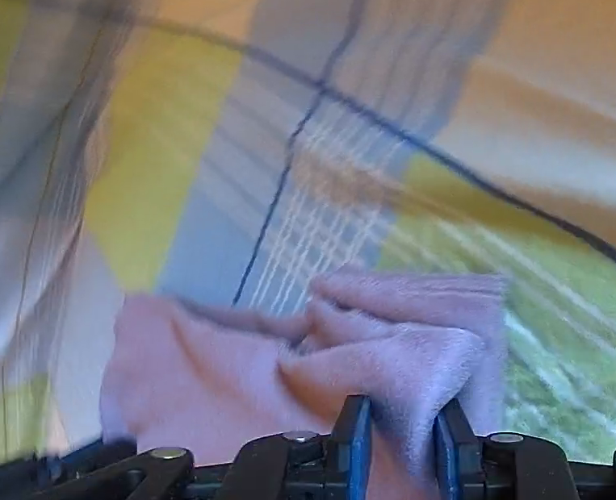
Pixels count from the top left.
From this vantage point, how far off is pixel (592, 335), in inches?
approximately 5.9 in
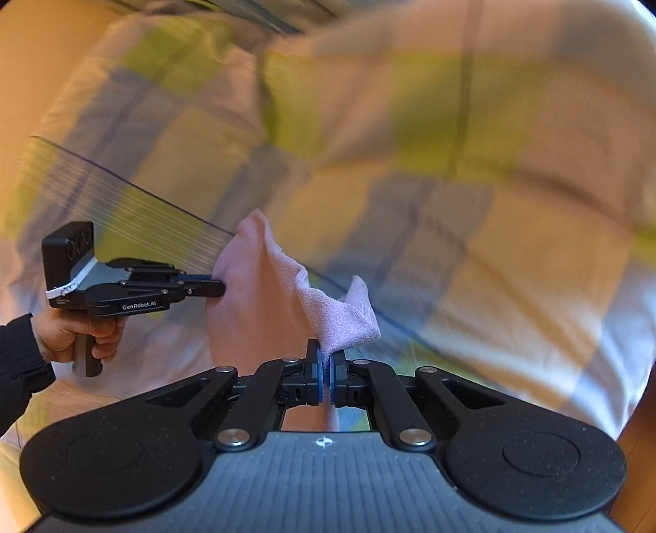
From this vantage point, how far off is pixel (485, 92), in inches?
approximately 7.9 in
